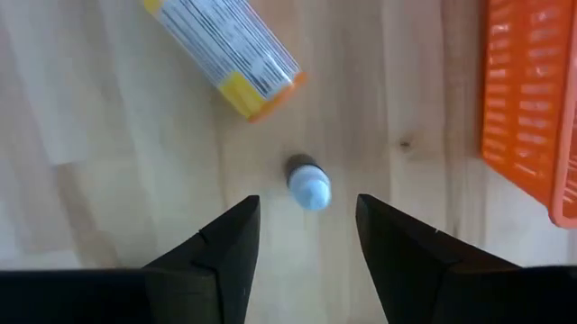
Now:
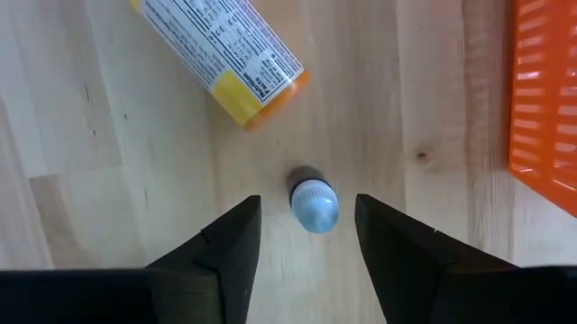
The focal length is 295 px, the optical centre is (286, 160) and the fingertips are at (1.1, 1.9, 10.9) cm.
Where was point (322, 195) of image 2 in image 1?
[315, 178]
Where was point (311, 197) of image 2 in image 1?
[306, 180]
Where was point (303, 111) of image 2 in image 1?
[299, 105]
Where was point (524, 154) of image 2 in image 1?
[494, 143]
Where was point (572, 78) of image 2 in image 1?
[532, 77]
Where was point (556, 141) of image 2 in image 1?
[519, 132]
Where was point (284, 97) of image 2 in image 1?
[284, 94]
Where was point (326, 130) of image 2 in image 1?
[320, 122]
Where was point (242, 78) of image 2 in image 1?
[248, 78]
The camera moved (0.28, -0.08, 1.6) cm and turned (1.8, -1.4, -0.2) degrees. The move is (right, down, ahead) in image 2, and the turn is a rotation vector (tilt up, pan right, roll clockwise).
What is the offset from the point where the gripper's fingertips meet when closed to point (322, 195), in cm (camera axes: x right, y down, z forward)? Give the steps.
Same point in image 1: (315, 178)
Lens distortion: small
Without the rotation = (315, 178) rotated by (-1.8, 1.4, 0.2) degrees = (322, 187)
Disparity in y = 187 - 195 = -8 px, too small to triangulate
Depth by eye ~ 10.8 cm
Right of the camera = (x - centre x) * depth / focal length = (322 - 286) * 10.8 / 295 = 1.3 cm
Down from the camera = (y - centre y) * depth / focal length = (195 - 160) * 10.8 / 295 = 1.3 cm
From the fingertips = (right, down, depth) - fingertips = (1.3, 1.3, 10.8) - (1.1, 1.9, 10.9) = (0.2, -0.6, -0.1) cm
Would closing now pinch that exact spot? yes
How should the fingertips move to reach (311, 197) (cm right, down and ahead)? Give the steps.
Same point in image 1: (306, 180)
Lens distortion: small
Without the rotation = (306, 180) rotated by (-1.8, 1.4, 0.2) degrees = (313, 189)
Disparity in y = 189 - 197 = -8 px, too small to triangulate
Depth by eye ~ 10.8 cm
Right of the camera = (x - centre x) * depth / focal length = (311 - 286) * 10.8 / 295 = 0.9 cm
Down from the camera = (y - centre y) * depth / focal length = (197 - 160) * 10.8 / 295 = 1.4 cm
From the fingertips = (right, down, depth) - fingertips = (0.9, 1.4, 10.8) - (1.1, 1.9, 10.9) = (-0.2, -0.5, -0.1) cm
Would closing now pinch that exact spot? yes
